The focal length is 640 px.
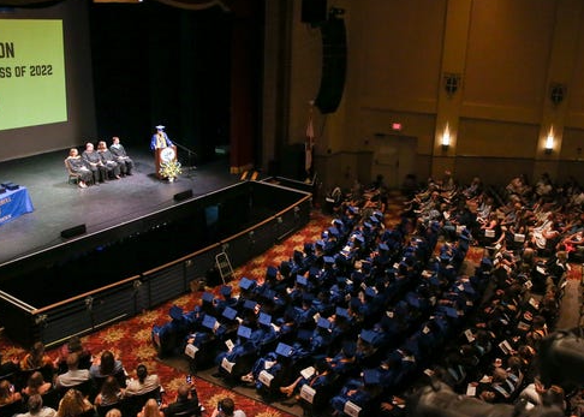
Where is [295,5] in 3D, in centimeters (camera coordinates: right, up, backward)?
(7, 511, -1599)

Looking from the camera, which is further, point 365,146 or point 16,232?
point 365,146

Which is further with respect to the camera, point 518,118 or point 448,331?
point 518,118

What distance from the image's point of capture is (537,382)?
763 centimetres

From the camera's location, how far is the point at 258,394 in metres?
8.68

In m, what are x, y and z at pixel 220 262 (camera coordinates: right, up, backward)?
(-1.31, -0.99, -11.99)

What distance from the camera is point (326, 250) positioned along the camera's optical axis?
11.9 metres

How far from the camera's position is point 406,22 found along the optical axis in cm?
1671

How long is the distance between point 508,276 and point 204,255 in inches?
210

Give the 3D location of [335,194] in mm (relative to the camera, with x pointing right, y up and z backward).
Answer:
(1077, 355, -15700)

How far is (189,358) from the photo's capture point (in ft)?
30.1

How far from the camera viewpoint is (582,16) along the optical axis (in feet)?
51.8

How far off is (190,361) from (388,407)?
301 centimetres

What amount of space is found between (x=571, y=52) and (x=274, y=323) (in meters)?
11.4

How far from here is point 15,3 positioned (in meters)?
10.6

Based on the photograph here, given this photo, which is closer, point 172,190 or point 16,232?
point 16,232

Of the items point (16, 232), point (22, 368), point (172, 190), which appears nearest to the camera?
point (22, 368)

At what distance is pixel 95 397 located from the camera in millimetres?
7819

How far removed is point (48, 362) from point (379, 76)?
12.0 meters

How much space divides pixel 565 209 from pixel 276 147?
7408 mm

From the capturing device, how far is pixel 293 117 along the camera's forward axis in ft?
55.3

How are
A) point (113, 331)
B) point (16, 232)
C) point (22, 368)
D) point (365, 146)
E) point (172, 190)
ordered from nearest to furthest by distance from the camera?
point (22, 368) < point (113, 331) < point (16, 232) < point (172, 190) < point (365, 146)

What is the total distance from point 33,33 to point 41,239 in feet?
19.9
